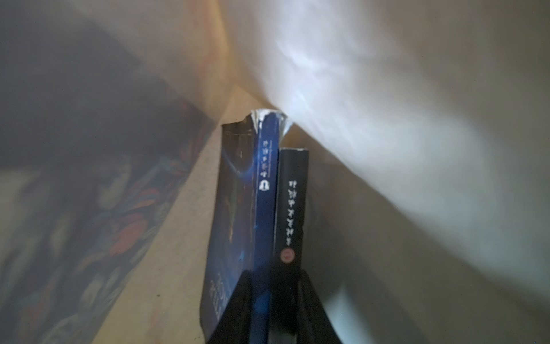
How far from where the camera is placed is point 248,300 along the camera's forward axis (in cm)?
7.6

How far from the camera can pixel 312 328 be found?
6.2cm

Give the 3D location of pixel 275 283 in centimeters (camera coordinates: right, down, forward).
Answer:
(0.1, 4.6, 8.4)

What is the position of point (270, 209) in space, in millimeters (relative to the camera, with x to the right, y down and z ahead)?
(-1, 16, 82)

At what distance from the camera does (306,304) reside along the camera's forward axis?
0.235ft

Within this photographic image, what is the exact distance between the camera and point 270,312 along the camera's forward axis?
0.082m

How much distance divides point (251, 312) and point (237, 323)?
20 millimetres

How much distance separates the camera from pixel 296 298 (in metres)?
0.083

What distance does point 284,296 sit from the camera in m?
0.083

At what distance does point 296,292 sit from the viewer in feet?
0.272

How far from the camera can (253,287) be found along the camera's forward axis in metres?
0.083

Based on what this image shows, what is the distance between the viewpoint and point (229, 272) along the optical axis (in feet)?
0.373

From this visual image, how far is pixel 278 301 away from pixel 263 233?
0.028 m

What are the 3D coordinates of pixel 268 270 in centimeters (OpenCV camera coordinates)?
(-0.2, 4.1, 8.4)

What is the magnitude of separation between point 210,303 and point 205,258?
0.035 m

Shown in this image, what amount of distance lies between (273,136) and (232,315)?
2.51 inches
